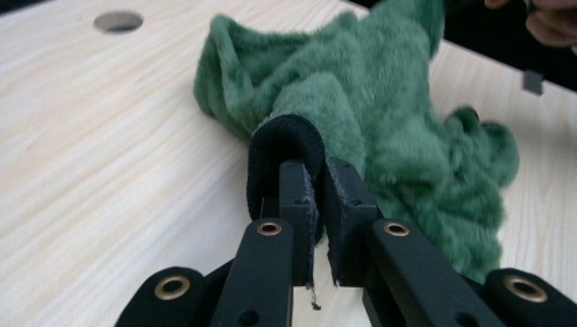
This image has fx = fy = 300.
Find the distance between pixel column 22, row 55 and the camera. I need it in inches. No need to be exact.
11 in
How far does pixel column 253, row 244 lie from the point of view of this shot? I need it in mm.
66 mm
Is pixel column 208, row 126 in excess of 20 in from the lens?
No
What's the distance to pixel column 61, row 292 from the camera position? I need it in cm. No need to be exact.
16 cm
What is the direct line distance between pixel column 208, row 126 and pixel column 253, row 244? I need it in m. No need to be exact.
0.20 m
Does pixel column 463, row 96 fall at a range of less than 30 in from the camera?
Yes
